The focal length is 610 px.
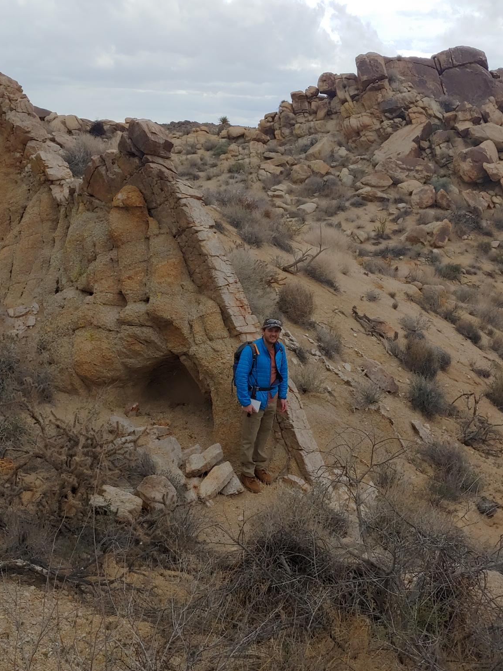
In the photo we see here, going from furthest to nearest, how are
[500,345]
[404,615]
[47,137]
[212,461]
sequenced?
1. [500,345]
2. [47,137]
3. [212,461]
4. [404,615]

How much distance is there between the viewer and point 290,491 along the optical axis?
5620mm

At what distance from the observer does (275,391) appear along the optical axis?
6.57 meters

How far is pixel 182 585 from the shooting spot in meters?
4.18

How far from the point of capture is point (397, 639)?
347 centimetres

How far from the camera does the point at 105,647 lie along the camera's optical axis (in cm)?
287

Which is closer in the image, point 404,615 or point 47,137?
point 404,615

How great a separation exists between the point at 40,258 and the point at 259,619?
675 cm

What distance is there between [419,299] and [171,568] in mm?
11797

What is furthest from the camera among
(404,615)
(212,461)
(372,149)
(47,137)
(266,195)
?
(372,149)

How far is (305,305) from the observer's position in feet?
35.4

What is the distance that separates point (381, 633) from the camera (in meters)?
3.67

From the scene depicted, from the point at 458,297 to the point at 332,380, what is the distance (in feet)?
28.8

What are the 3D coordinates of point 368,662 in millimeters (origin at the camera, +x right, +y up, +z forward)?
(673, -1882, 3586)

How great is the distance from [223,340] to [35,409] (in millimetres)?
2375

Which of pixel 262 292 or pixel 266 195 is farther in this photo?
pixel 266 195

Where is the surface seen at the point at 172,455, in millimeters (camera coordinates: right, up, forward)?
(-845, -1275, 6492)

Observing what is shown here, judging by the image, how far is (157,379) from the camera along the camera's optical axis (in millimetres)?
8282

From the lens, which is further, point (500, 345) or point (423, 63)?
point (423, 63)

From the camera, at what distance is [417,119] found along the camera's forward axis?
29157 mm

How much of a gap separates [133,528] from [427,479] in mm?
4886

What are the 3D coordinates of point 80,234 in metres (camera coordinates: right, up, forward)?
(-2.37, 1.41, 8.39)

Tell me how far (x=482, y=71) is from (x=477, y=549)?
113ft
